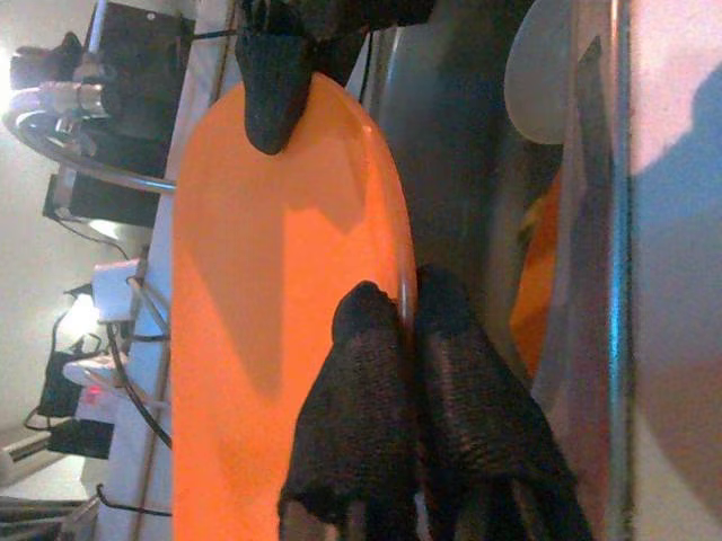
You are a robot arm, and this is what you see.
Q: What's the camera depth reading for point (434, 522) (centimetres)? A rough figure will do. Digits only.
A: 6
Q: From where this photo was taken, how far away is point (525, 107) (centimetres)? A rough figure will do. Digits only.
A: 43
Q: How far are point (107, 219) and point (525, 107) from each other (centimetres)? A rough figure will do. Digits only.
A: 52
